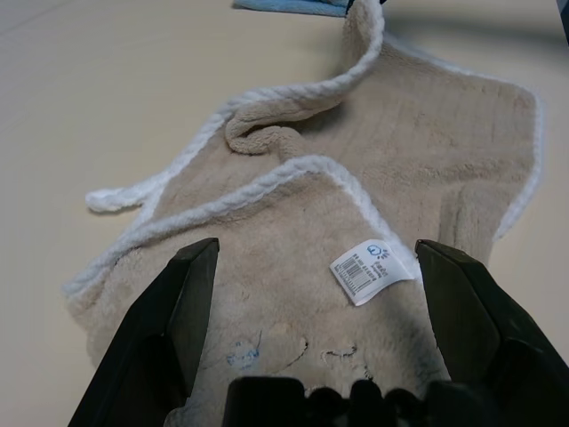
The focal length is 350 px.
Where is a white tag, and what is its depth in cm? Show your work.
Position in the image: (372, 269)
Opposite edges: (344, 289), (395, 255)
Size in pixels = √((395 − 344)² + (289 − 255)²) = 61 px
Actual size ≈ 2.8 cm
Depth = focal length × actual size ÷ size in pixels = 350 × 2.8 ÷ 61 = 16.1 cm
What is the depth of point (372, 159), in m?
0.217
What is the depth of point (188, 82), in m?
0.285
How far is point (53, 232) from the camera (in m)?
0.191
